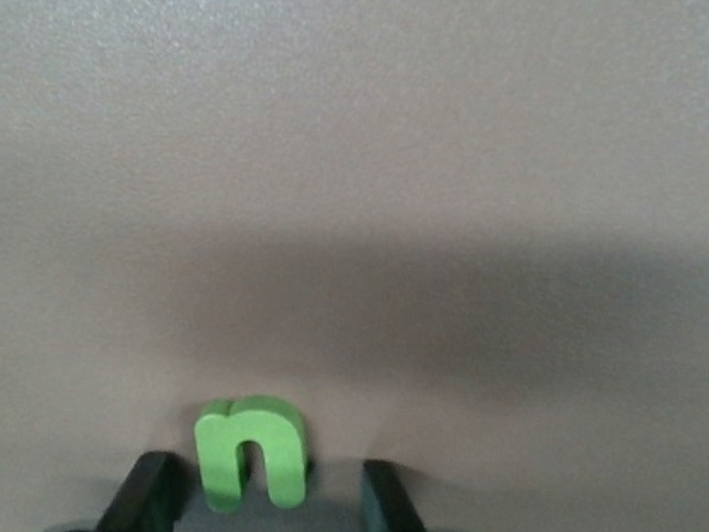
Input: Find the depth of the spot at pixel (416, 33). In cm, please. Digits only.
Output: 14
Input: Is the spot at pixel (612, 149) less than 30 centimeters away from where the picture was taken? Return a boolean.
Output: true
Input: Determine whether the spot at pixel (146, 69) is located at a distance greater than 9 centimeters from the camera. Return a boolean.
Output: true
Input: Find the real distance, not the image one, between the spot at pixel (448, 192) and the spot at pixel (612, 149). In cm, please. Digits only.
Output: 4
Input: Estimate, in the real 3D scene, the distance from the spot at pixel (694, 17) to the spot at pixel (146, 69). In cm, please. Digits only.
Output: 11
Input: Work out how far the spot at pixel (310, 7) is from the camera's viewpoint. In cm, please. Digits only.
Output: 14
